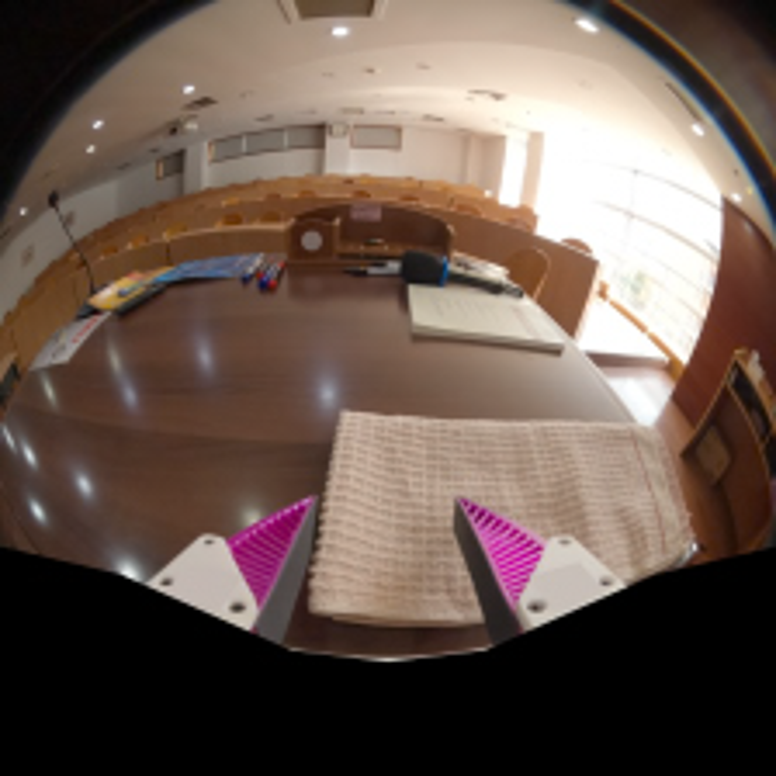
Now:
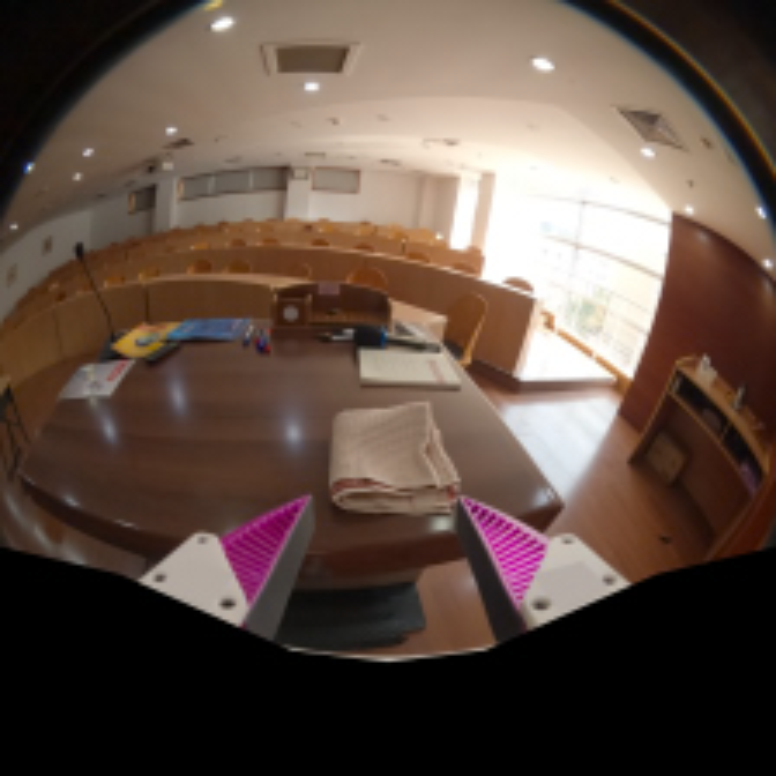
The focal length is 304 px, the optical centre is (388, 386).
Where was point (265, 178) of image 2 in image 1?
[300, 137]
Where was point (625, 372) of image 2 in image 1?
[678, 354]
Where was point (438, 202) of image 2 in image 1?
[485, 161]
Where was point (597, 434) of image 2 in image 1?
[649, 419]
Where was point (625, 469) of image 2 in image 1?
[677, 462]
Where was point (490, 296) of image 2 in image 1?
[551, 252]
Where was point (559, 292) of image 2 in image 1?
[613, 261]
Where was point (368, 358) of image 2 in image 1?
[424, 299]
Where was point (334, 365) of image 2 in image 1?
[373, 309]
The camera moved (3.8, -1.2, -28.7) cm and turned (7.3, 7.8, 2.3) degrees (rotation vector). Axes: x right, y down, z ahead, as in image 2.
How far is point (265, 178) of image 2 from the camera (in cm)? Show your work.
Match in image 1: (300, 137)
Lens distortion: too large to triangulate
Depth by eye ~ 541.9 cm
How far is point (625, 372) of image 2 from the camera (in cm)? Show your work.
Match in image 1: (678, 354)
Lens distortion: too large to triangulate
Depth by eye ~ 320.0 cm
